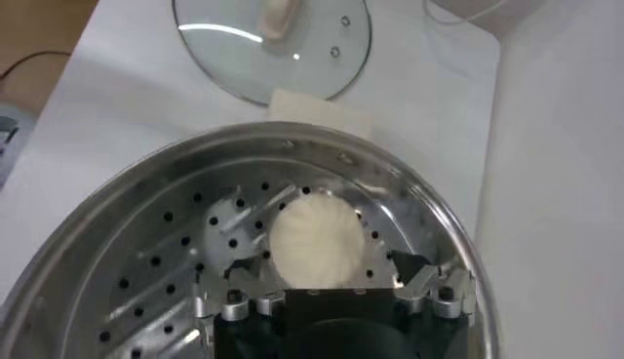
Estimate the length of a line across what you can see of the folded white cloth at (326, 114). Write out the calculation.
Real span ≈ 7.8 cm
Opposite edges: (270, 103), (372, 124)
Span in the image = √((372 - 270)² + (124 - 103)²) = 104 px
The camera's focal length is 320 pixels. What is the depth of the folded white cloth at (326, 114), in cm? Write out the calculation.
Distance from the camera = focal length · real span / span in the image = 320 · 7.8 / 104 = 24.0 cm
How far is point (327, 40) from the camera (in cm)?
48.1
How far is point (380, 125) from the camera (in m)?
0.48
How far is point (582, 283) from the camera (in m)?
0.35
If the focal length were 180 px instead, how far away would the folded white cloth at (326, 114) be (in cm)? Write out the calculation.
Distance from the camera = focal length · real span / span in the image = 180 · 7.8 / 104 = 13.5 cm
